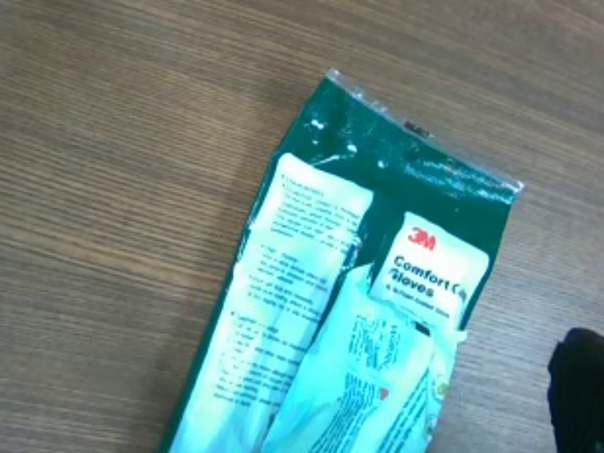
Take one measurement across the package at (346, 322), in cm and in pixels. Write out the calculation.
Physical span ≈ 11.2 cm
Edge pixels: (229, 278), (451, 363)
Span in the image = sqrt((451 - 229)^2 + (363 - 278)^2) = 238 px
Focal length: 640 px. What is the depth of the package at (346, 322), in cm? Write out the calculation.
Depth = focal length * physical span / span in the image = 640 * 11.2 / 238 = 30.1 cm
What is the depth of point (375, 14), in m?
0.335
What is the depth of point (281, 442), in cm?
28.8
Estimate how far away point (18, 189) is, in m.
0.281
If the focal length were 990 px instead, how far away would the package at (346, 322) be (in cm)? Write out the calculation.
Depth = focal length * physical span / span in the image = 990 * 11.2 / 238 = 46.6 cm
